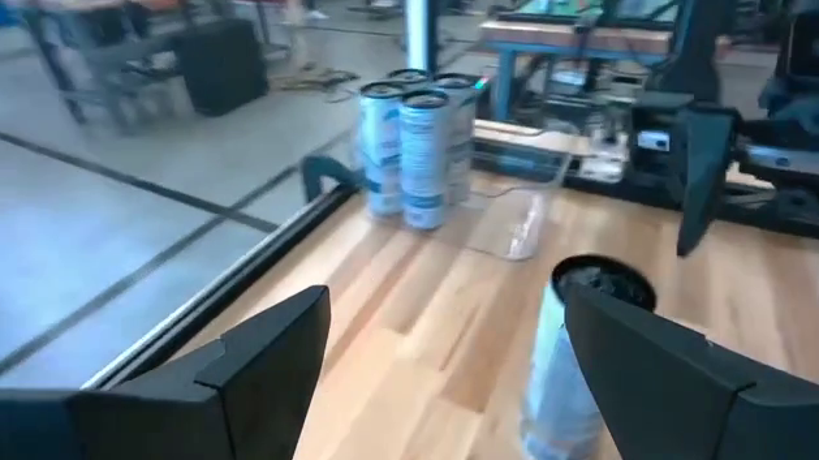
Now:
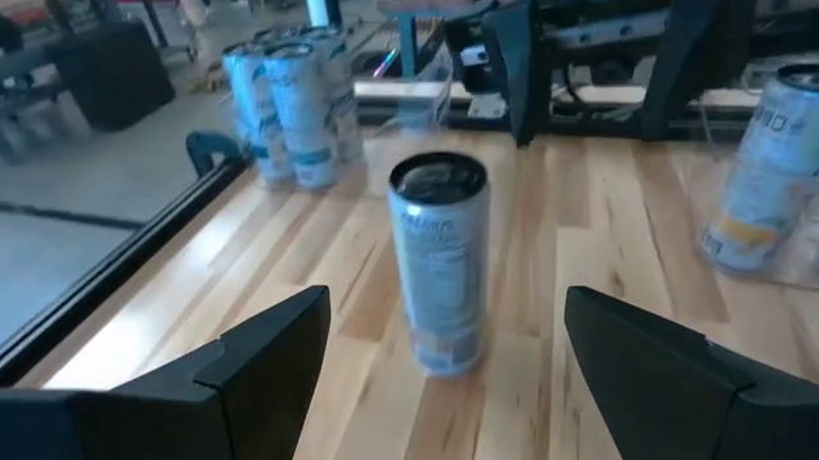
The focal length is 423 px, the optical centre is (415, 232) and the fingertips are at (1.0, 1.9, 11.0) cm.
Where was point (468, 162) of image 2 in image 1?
[634, 277]
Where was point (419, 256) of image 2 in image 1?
[570, 364]
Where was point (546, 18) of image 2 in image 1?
[743, 129]
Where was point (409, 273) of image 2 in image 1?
[546, 372]
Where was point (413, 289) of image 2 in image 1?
[546, 387]
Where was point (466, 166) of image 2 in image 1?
[632, 281]
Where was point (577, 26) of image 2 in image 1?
[775, 147]
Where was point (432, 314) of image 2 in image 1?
[557, 413]
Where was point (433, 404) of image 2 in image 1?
out of view
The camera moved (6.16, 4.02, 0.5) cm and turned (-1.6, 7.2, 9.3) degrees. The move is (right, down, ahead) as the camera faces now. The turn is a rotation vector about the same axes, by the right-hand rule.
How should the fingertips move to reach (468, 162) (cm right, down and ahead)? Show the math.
In image 1: (634, 277)
Lens distortion: small
Corrected for the turn = (634, 277) rotated by (1.6, -7.2, -9.3) degrees = (573, 233)
Shift in x = 573 − 468 = 105 px
Pixels from centre = 573 − 415 = 158 px
Depth = (focal length × move right − pixels from centre × move ahead) ÷ shift = (423 × 6.16 − 158 × 0.5) ÷ 105 = (2605.68 − 79) ÷ 105 = 2526.68 ÷ 105 = 24.1 cm
Right of the camera = (x − centre x) × depth ÷ focal length = (468 − 415) × 24.1 ÷ 423 = 3.0 cm
Down from the camera = (y − centre y) × depth ÷ focal length = (162 − 232) × 24.1 ÷ 423 = -4.0 cm
Offset = (right, down, depth) − fingertips = (3.0, -4.0, 24.1) − (1.0, 1.9, 11.0) = (2.0, -5.9, 13.1) cm
Between the fingers? no
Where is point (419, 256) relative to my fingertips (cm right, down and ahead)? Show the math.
In image 1: (570, 364)
Lens distortion: small
Corrected for the turn = (570, 364) rotated by (1.6, -7.2, -9.3) degrees = (529, 325)
Shift in x = 529 − 419 = 110 px
Pixels from centre = 529 − 415 = 114 px
Depth = (focal length × move right − pixels from centre × move ahead) ÷ shift = (423 × 6.16 − 114 × 0.5) ÷ 110 = (2605.68 − 57) ÷ 110 = 2548.68 ÷ 110 = 23.2 cm
Right of the camera = (x − centre x) × depth ÷ focal length = (419 − 415) × 23.2 ÷ 423 = 0.2 cm
Down from the camera = (y − centre y) × depth ÷ focal length = (256 − 232) × 23.2 ÷ 423 = 1.3 cm
Offset = (right, down, depth) − fingertips = (0.2, 1.3, 23.2) − (1.0, 1.9, 11.0) = (-0.8, -0.6, 12.2) cm
Between the fingers? no
